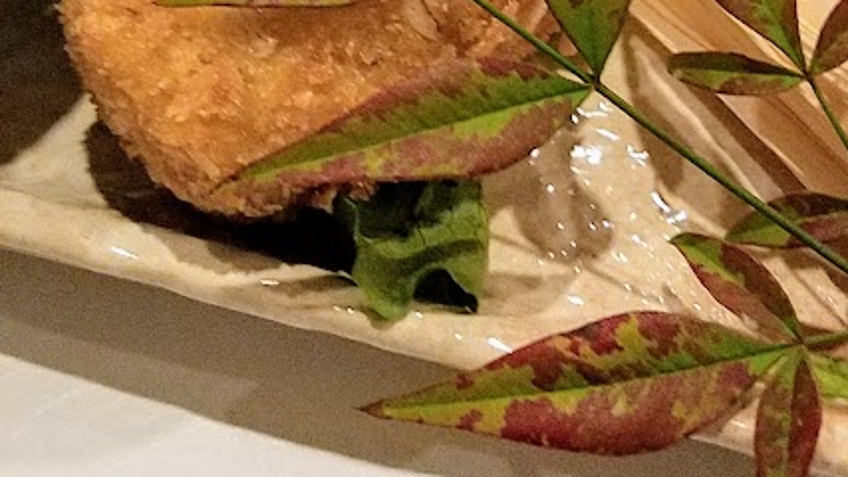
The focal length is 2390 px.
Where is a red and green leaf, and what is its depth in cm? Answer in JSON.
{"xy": [598, 388], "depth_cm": 27.5}
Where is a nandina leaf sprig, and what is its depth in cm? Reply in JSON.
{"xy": [561, 70], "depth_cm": 31.0}
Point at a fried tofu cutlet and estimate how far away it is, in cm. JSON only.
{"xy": [273, 52], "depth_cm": 30.9}
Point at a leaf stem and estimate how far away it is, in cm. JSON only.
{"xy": [702, 165], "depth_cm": 29.3}
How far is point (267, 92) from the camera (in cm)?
30.5
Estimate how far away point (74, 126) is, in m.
0.328
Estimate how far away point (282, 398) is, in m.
0.302
